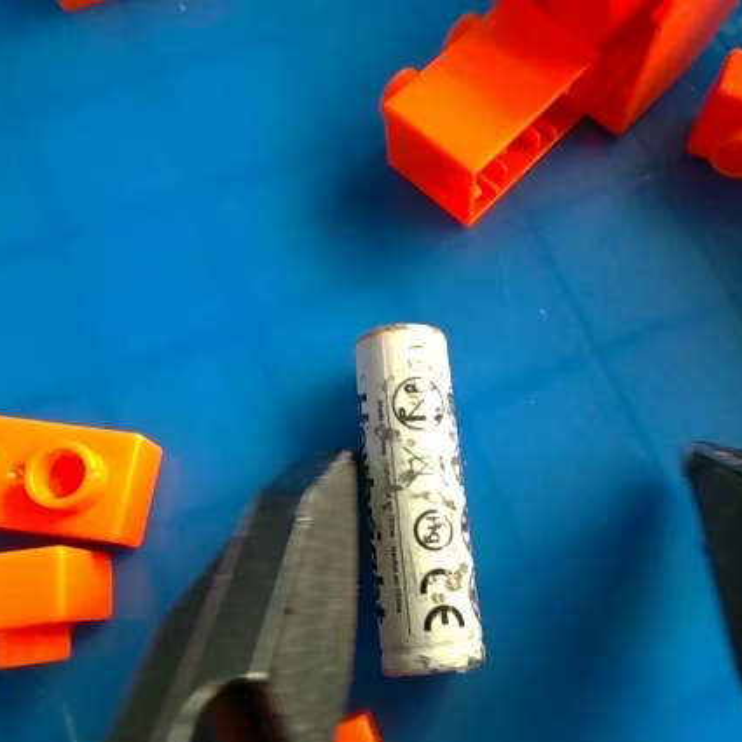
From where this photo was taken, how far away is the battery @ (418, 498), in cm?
10 cm.
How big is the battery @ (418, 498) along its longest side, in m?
0.05 m.
